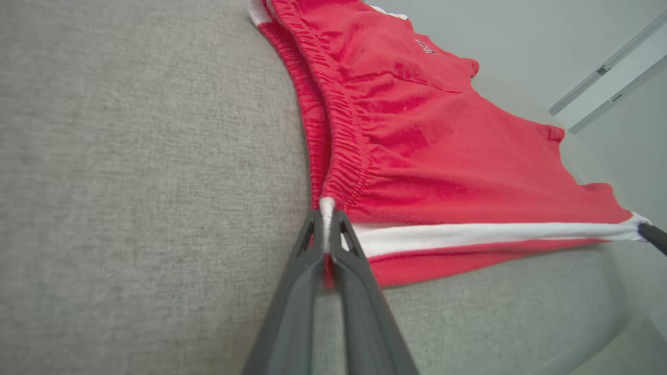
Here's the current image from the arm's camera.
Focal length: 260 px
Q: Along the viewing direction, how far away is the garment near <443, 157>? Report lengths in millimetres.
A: Roughly 170 millimetres from the viewpoint.
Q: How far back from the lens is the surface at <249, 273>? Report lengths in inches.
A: 3.8 inches, roughly.
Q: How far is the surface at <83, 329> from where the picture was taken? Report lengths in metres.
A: I'd estimate 0.070 metres.
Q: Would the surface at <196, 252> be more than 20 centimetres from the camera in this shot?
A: No.
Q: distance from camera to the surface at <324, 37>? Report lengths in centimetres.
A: The depth is 18.1 centimetres.
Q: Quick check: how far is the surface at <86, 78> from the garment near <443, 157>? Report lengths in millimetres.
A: My estimate is 193 millimetres.
